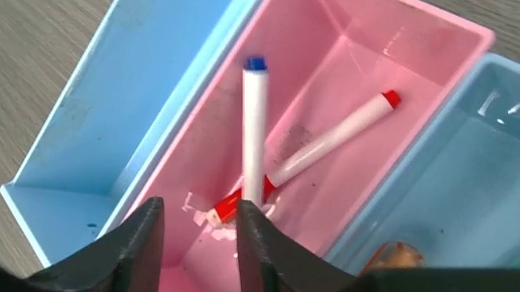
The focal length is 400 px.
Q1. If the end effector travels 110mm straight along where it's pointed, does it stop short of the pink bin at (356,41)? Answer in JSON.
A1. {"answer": false}

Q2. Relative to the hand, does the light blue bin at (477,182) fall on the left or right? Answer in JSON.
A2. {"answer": "right"}

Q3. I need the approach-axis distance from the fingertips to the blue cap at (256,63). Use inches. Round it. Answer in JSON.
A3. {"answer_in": 2}

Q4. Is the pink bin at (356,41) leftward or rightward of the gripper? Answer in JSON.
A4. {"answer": "right"}

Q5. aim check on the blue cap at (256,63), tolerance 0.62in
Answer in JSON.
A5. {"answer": false}

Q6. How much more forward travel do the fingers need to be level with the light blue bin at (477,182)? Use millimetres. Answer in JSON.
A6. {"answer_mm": 17}

